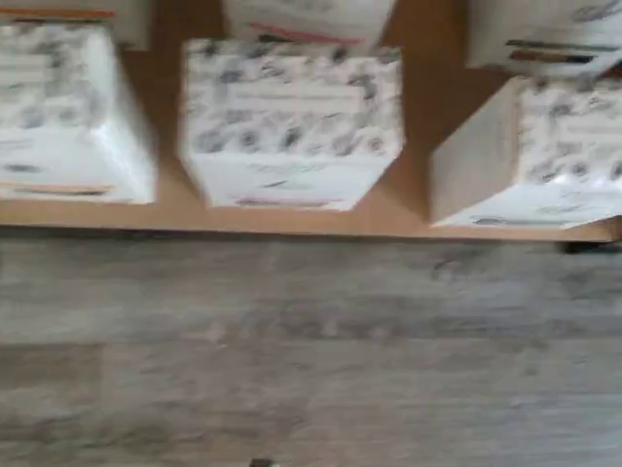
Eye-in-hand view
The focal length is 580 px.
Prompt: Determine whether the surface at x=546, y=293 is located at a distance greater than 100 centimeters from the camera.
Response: no

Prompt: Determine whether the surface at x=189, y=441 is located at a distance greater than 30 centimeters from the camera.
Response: yes

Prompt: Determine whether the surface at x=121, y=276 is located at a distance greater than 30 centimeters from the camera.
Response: yes

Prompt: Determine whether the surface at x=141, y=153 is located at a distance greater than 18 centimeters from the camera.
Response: yes

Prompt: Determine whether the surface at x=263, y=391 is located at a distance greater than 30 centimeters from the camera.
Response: yes

